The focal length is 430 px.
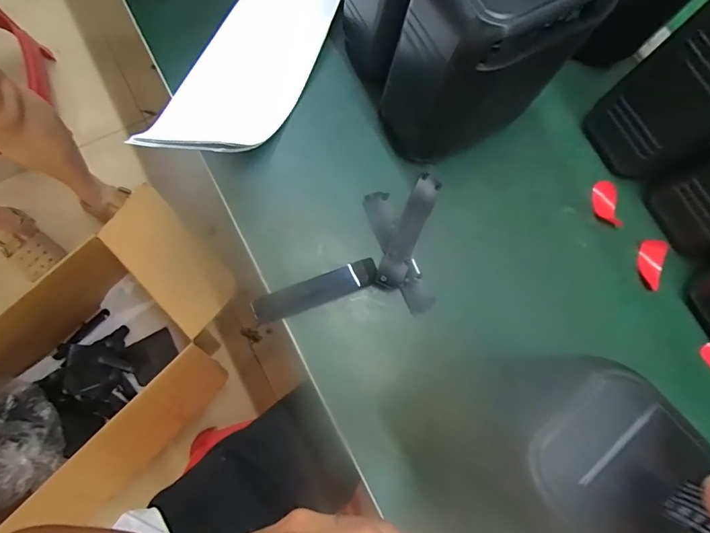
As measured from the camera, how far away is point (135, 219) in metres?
0.792

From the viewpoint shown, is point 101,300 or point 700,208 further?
point 101,300

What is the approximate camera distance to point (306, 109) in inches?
14.65

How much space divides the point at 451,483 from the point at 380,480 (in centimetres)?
5.4

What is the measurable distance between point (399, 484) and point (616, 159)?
32.3cm

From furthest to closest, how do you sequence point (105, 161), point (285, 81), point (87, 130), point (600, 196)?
1. point (87, 130)
2. point (105, 161)
3. point (285, 81)
4. point (600, 196)

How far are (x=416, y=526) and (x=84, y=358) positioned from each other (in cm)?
95.1

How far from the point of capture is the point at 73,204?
4.261ft

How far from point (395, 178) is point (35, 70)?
1.069 meters

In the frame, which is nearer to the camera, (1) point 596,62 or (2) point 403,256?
(2) point 403,256

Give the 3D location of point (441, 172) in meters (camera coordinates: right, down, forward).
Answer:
(0.070, -0.078, 0.366)

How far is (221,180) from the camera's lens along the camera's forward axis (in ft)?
1.127

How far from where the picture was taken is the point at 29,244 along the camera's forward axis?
0.973 metres

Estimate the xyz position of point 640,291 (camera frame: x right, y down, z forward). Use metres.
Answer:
(0.231, 0.020, 0.375)

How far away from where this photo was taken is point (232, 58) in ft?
1.309

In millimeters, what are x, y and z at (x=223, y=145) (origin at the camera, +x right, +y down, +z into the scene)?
(-96, -88, 306)

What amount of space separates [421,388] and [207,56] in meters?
0.336

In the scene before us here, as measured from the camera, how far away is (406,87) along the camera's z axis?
1.011ft

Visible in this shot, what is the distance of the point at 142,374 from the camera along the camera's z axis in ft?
3.214

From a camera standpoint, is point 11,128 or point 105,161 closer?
point 11,128

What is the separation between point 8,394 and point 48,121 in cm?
60.1

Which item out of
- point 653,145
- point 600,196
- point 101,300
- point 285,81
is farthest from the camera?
point 101,300

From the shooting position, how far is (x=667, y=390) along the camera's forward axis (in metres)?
0.360
